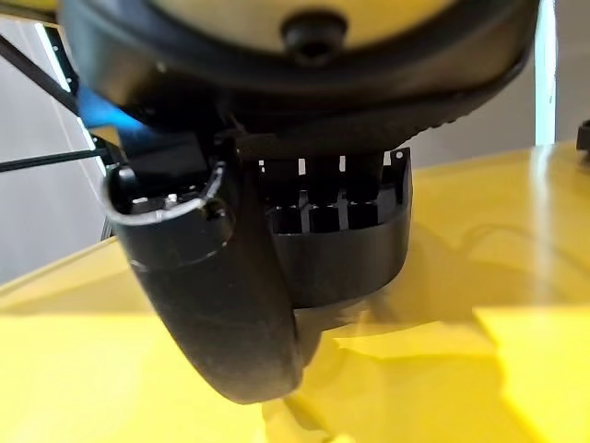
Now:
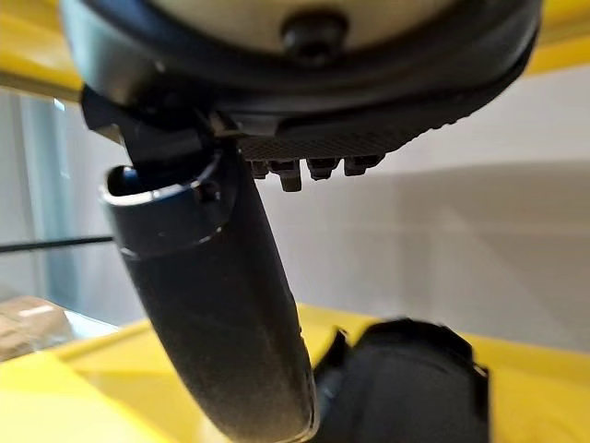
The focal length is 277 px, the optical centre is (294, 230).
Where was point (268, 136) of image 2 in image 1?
on the gripper
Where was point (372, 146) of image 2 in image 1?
on the gripper
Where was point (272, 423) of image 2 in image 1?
on the gripper
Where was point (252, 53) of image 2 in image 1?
on the gripper
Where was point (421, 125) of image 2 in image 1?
on the gripper
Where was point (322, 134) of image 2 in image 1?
on the gripper
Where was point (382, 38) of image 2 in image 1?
on the gripper
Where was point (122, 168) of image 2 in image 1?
on the gripper
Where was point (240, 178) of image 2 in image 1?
on the gripper
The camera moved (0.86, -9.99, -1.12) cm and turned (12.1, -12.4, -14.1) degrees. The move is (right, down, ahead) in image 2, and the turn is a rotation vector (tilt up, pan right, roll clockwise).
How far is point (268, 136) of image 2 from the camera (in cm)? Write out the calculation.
In image 1: it moves with the camera, so can't triangulate
Depth by eye ≈ 6.2 cm
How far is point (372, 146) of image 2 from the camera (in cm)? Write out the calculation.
In image 1: it moves with the camera, so can't triangulate
Depth by eye ≈ 7.0 cm
